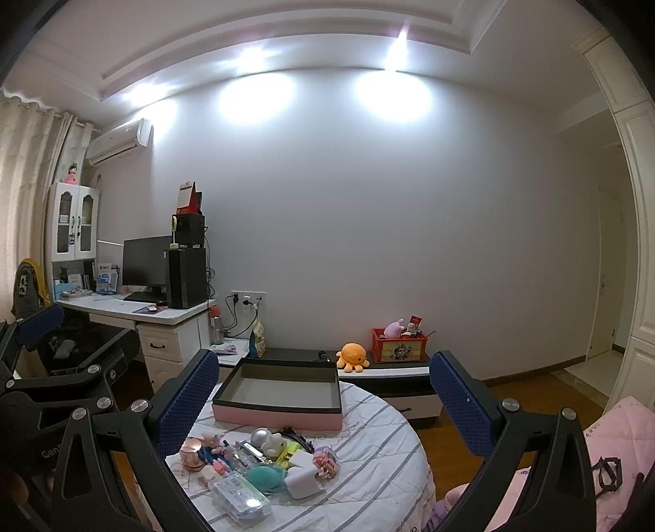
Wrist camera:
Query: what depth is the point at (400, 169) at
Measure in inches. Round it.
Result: 62 inches.
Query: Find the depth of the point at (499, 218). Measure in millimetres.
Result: 1563 millimetres.
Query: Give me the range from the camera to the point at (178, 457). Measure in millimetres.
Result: 324 millimetres.
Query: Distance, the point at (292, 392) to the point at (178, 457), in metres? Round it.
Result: 0.35 metres.
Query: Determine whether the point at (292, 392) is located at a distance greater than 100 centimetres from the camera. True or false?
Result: False.
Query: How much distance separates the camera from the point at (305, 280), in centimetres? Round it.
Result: 167 centimetres.
